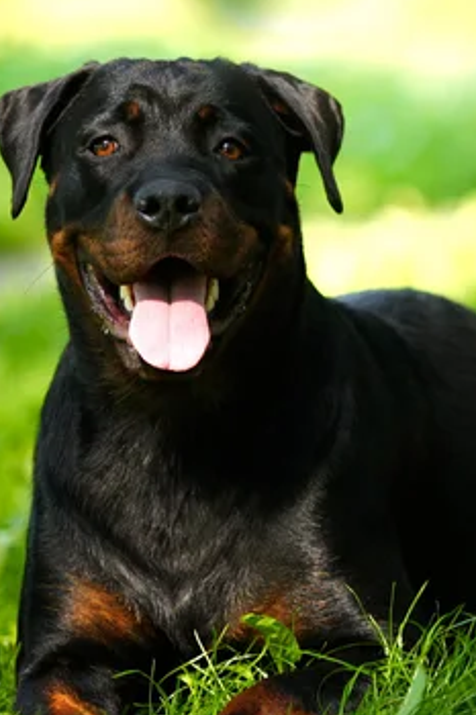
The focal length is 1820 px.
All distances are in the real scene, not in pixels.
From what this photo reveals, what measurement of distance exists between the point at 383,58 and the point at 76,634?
12.4 meters

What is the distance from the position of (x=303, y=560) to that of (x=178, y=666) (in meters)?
0.38

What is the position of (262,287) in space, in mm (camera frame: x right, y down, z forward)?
(55, -159, 4103)

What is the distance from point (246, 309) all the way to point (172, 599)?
68 centimetres

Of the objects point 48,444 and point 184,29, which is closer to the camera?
point 48,444

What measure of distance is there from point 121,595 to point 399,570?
2.17 ft

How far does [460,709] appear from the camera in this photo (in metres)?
3.61

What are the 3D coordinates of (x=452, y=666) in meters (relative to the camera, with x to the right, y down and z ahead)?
(0.44, 0.63, 3.72)

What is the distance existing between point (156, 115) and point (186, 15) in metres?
12.9

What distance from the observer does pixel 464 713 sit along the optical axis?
3524 millimetres

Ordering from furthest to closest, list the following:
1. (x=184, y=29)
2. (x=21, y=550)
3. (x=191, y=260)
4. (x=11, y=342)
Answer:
(x=184, y=29), (x=11, y=342), (x=21, y=550), (x=191, y=260)

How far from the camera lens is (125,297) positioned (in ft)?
13.4

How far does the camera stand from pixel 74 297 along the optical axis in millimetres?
4248

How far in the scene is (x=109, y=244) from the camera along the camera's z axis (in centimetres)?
393

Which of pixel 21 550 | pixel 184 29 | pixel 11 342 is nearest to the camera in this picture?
pixel 21 550

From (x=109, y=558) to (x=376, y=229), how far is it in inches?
264

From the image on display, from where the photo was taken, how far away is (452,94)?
15.1 m

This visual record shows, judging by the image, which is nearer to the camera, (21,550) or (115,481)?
(115,481)

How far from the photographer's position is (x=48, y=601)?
13.7 ft

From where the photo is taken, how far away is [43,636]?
4.14m

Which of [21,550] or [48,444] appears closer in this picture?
[48,444]

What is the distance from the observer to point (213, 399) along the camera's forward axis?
4.22m

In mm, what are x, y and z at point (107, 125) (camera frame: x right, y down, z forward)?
(-301, -534, 4175)
